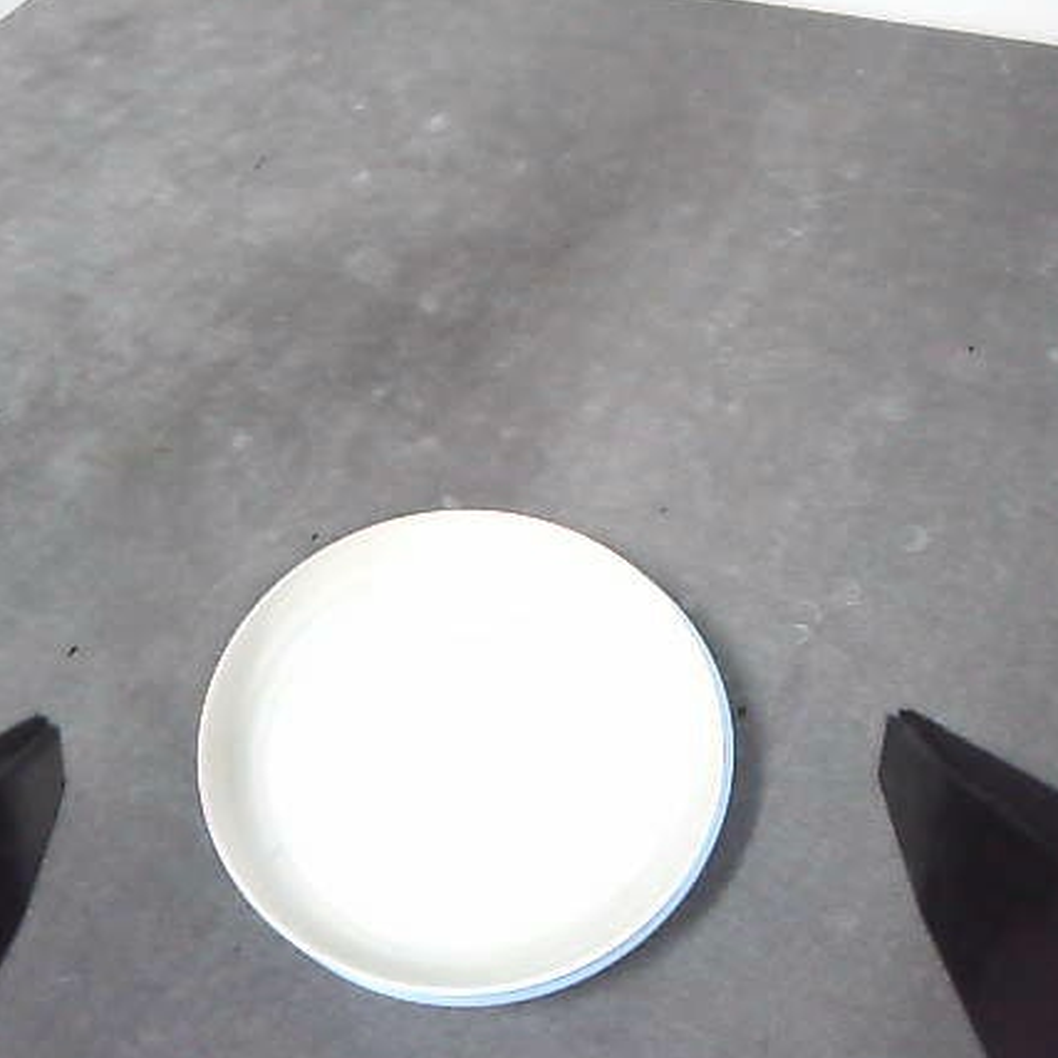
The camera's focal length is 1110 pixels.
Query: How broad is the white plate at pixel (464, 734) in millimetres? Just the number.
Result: 197
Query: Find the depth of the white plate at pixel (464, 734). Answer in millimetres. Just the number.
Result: 457
